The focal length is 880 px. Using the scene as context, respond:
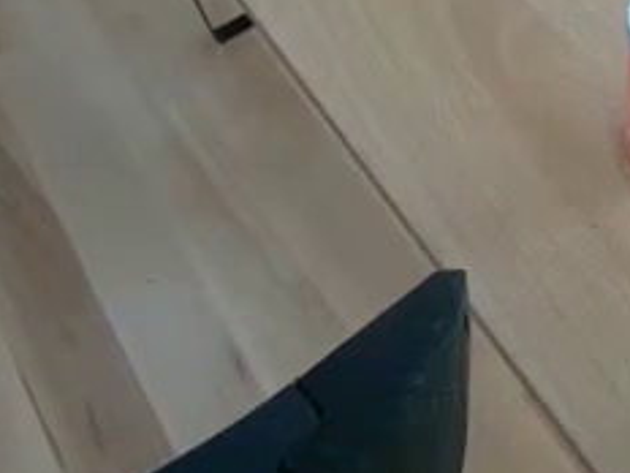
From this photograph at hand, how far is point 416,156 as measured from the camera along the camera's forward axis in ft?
0.917

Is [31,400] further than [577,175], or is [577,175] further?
[31,400]

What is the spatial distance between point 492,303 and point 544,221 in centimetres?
3.0

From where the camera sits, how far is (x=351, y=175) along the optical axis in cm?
46.1

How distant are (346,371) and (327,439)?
0.012 meters

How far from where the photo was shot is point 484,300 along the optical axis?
0.825ft

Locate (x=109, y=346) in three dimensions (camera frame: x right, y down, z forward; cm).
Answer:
(-9.0, 4.9, 44.8)

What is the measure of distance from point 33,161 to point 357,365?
45.6cm

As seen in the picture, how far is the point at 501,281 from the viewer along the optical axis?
0.829ft

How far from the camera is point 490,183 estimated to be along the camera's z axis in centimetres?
26.8

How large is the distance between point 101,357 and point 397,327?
0.374m

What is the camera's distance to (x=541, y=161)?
0.876 feet

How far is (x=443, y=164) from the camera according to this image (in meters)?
0.275

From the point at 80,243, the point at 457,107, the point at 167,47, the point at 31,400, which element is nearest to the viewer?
the point at 457,107

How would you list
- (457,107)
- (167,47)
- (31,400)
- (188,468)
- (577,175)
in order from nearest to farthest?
(188,468), (577,175), (457,107), (31,400), (167,47)

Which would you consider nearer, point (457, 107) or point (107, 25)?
point (457, 107)

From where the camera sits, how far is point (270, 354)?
1.397ft

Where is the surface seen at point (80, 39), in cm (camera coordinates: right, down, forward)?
(-13.1, -11.5, 54.5)

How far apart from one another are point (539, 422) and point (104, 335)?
0.678ft

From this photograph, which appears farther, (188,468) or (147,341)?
(147,341)

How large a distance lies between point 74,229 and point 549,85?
0.284 m

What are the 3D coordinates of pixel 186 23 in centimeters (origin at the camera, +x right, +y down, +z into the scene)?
(-7.2, -12.5, 53.5)

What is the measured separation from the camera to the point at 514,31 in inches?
11.54
